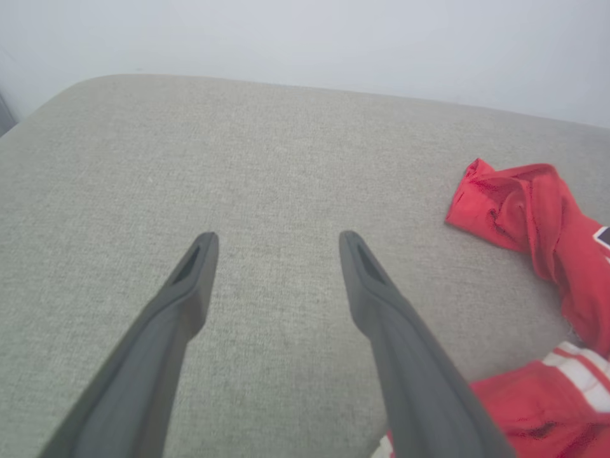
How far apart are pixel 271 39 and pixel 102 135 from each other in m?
0.38

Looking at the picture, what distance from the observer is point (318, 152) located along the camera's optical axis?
312 millimetres

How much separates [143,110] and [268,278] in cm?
27.1

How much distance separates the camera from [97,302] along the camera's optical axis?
0.621 feet

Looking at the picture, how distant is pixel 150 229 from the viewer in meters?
0.23

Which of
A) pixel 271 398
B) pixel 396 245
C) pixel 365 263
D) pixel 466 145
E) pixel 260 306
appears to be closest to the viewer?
pixel 365 263

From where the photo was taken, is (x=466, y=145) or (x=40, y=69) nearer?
(x=466, y=145)

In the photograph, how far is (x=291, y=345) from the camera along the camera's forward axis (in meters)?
0.19

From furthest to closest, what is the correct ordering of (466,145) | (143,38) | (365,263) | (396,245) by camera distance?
(143,38) → (466,145) → (396,245) → (365,263)

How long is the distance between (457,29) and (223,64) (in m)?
0.43

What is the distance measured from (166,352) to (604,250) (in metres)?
0.27

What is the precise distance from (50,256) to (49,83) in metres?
0.63

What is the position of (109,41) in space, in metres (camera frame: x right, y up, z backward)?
(-0.370, 0.356, -0.545)

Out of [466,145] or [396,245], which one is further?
[466,145]

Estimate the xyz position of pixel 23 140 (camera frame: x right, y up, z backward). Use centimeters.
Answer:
(-29.4, 9.3, -29.8)

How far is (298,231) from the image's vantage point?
9.50 inches

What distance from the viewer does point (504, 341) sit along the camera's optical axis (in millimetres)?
208

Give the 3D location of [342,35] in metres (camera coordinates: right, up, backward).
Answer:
(0.067, 0.345, -0.544)

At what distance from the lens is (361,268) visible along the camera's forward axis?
0.09 m

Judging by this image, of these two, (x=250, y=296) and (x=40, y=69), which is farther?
(x=40, y=69)

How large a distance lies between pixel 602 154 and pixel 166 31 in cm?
70.0

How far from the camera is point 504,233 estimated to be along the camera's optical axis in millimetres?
250

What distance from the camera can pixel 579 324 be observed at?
20.2 centimetres
